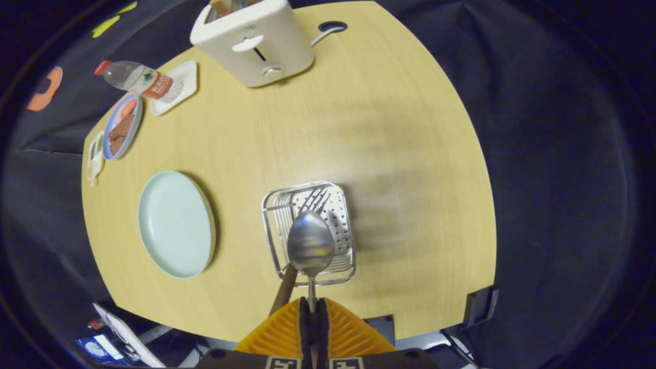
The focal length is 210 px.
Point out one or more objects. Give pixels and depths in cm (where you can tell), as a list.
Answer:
- white tray (183, 78): 33.0 cm
- brown wooden handle (284, 289)
- fork (315, 200): 27.7 cm
- pale green plate (176, 223): 30.0 cm
- small blue-rimmed dish (122, 127)
- water bottle (135, 78)

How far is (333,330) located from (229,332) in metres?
0.359

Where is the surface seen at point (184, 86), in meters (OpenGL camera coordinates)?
(-0.299, 0.256, -0.329)

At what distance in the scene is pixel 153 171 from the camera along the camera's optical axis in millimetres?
320

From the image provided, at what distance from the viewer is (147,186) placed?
28.7 cm

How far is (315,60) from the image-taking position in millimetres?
302

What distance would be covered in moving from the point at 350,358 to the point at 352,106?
31.4 centimetres

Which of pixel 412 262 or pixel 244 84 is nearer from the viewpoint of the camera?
pixel 412 262

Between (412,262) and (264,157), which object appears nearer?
(412,262)

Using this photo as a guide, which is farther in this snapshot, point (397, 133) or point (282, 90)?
point (282, 90)

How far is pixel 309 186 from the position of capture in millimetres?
283

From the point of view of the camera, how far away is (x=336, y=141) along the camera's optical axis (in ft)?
0.947

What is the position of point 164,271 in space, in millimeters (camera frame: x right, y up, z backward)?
(-302, -173, -271)

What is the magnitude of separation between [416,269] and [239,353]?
0.269 meters

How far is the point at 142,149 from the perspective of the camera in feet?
1.081

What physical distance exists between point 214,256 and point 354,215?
23.6 centimetres

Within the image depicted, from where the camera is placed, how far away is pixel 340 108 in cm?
29.2

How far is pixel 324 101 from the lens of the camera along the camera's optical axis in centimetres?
29.6
